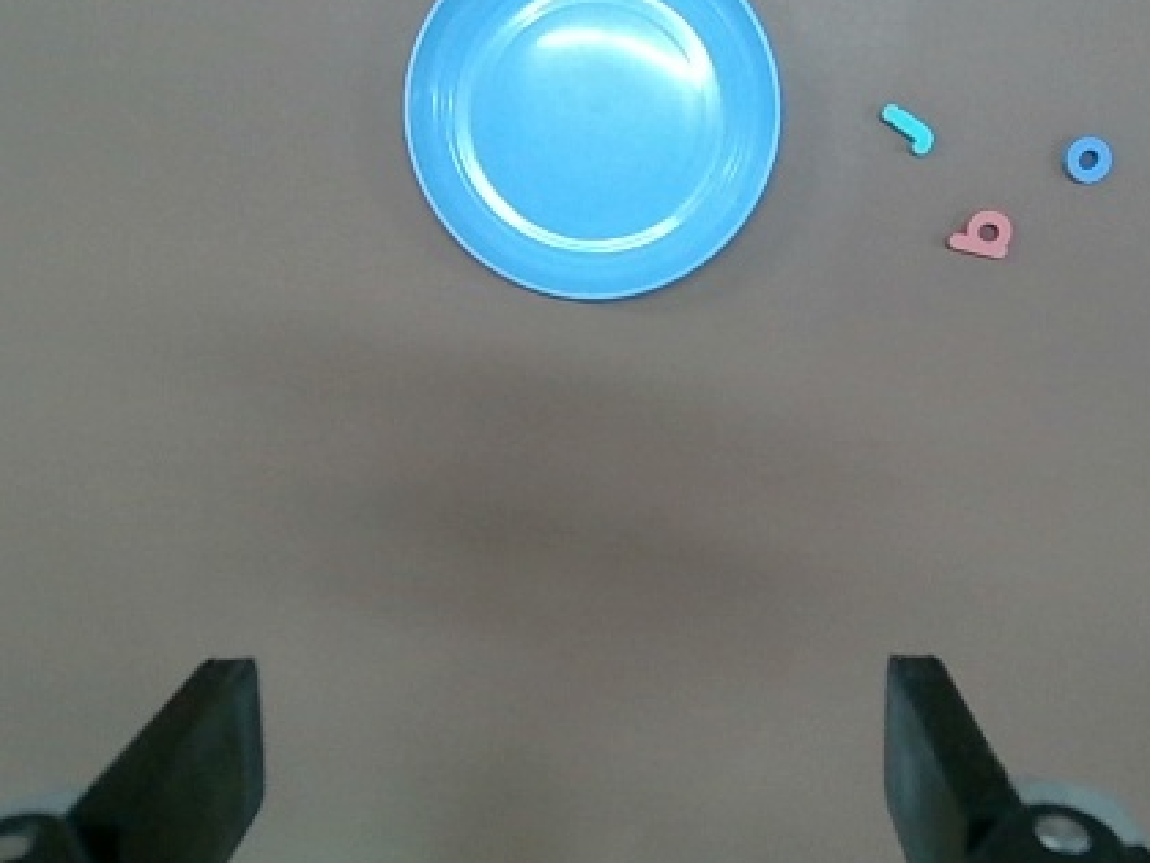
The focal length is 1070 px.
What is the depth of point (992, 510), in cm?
60.9
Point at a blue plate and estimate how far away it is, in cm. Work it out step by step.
Location: (590, 89)
Endpoints: (406, 109), (778, 109)
Apparent span = 778 − 406 = 372 px
True span ≈ 19.6 cm
Depth = focal length × true span / apparent span = 1070 × 19.6 / 372 = 56.4 cm
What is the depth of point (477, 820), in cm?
63.2
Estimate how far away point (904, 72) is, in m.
0.578
